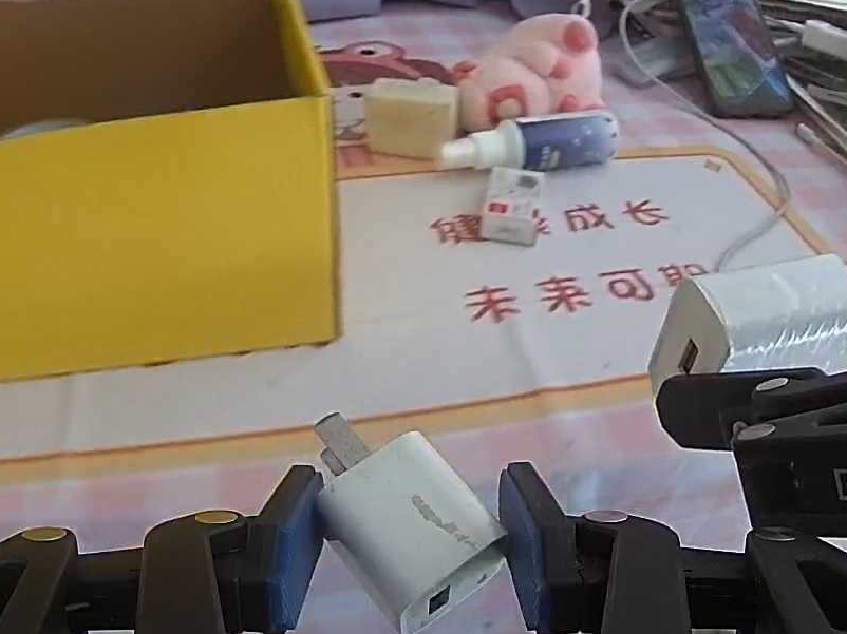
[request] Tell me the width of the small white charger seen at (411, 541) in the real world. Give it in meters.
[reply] 0.025 meters
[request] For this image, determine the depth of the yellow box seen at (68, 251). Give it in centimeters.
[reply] 28.4 centimeters
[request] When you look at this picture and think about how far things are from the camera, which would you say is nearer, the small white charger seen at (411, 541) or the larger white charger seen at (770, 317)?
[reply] the small white charger
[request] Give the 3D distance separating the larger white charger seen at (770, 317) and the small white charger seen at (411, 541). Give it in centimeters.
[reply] 10.5 centimeters
